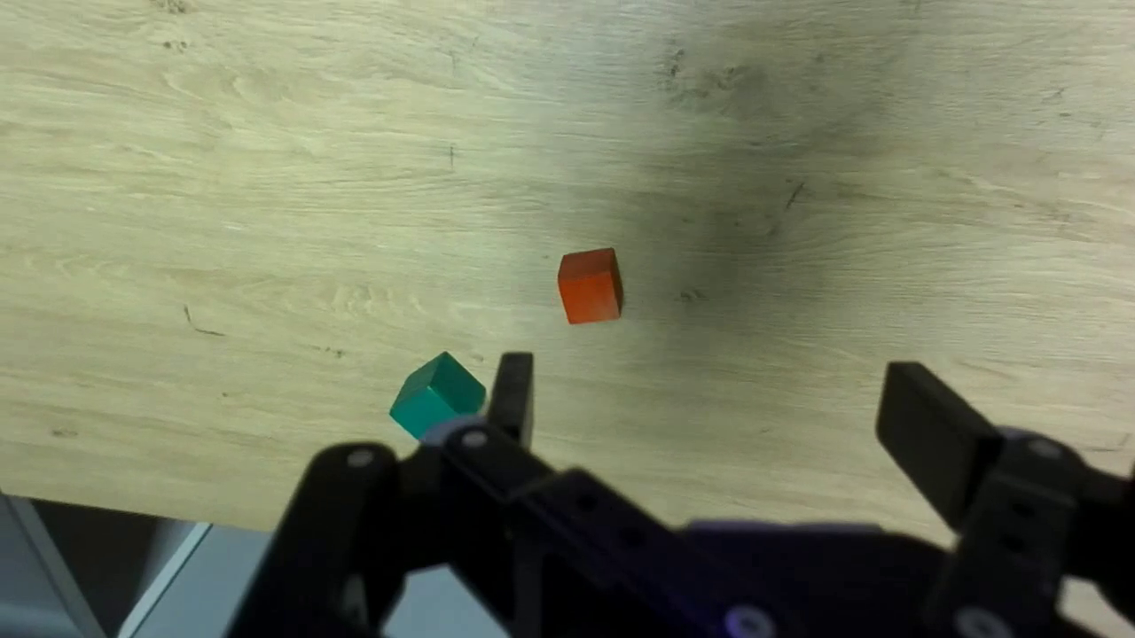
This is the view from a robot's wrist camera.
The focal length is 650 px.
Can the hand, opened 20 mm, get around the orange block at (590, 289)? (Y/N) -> N.
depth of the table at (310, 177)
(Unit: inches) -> Around 19.0 in.
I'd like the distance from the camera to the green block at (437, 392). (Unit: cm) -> Around 53.2 cm.
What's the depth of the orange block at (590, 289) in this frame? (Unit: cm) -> Around 47.2 cm.
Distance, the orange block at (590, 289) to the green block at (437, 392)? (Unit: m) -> Around 0.160 m.
